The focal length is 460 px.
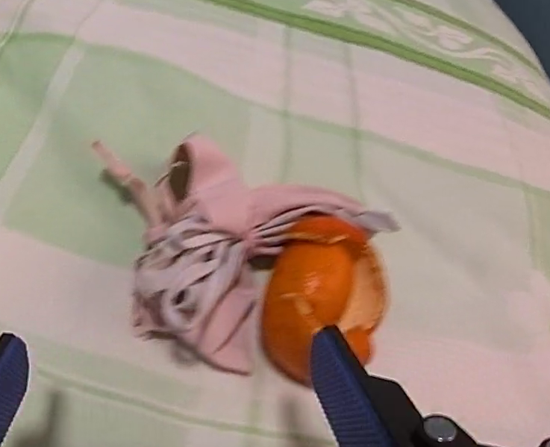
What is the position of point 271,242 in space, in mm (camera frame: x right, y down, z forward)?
(-1, 7, 179)

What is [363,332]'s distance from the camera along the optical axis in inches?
6.59

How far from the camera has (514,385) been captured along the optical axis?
0.199 m

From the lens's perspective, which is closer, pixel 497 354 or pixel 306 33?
pixel 497 354

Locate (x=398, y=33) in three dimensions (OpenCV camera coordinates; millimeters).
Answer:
(105, -149, 338)

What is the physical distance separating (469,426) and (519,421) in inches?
1.37

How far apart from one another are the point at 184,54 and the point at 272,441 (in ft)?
0.690

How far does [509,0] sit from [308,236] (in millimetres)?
1240

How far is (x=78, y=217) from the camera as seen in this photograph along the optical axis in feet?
0.581

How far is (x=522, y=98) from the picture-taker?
34.5 cm

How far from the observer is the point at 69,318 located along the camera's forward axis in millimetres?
154

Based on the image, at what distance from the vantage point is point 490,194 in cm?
27.0

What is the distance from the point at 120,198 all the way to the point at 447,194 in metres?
0.184

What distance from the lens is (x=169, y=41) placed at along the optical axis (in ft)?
0.841

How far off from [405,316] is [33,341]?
158 mm

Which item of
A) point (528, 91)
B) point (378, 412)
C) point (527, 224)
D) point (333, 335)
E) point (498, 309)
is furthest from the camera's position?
point (528, 91)

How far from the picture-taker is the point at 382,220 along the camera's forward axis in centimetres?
19.7

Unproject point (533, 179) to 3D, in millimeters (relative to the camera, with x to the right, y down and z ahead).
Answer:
(187, -30, 289)

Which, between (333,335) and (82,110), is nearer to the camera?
(333,335)

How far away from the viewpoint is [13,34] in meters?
0.220

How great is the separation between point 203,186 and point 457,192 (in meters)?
0.163

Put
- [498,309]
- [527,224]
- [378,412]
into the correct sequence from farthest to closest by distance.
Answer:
1. [527,224]
2. [498,309]
3. [378,412]

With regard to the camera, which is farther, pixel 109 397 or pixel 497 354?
pixel 497 354
